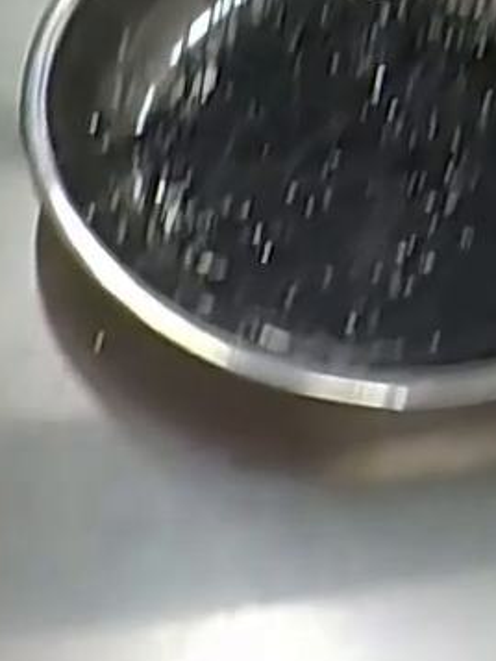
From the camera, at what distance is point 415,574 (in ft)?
4.538

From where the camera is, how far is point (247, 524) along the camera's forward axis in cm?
142.5

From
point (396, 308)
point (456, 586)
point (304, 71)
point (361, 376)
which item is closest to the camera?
point (361, 376)

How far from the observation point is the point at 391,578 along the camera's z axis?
139.1 cm

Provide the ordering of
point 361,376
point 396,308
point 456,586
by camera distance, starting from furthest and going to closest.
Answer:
point 456,586, point 396,308, point 361,376

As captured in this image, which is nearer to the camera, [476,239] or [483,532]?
[476,239]

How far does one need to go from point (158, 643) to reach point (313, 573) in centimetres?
19.7

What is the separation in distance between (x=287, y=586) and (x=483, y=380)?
3.879 feet

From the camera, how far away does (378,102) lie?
0.344 metres

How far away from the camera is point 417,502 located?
1385 millimetres

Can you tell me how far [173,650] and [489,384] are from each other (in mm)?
1203

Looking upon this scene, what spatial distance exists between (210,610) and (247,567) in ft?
0.211

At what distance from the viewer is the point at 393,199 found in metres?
0.333

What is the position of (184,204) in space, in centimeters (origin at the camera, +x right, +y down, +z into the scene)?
(-1.8, -3.6, 34.0)

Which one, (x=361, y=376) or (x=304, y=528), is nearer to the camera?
(x=361, y=376)

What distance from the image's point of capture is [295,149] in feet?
1.125

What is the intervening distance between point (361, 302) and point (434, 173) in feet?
0.145

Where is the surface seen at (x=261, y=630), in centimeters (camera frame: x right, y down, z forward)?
(1.7, 34.6, 140.7)

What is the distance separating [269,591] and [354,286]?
1.136 m

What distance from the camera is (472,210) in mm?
332

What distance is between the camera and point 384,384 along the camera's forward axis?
0.907 ft

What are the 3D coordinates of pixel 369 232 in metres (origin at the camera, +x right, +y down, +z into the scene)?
(0.034, -0.027, 0.329)

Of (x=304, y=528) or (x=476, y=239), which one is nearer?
(x=476, y=239)
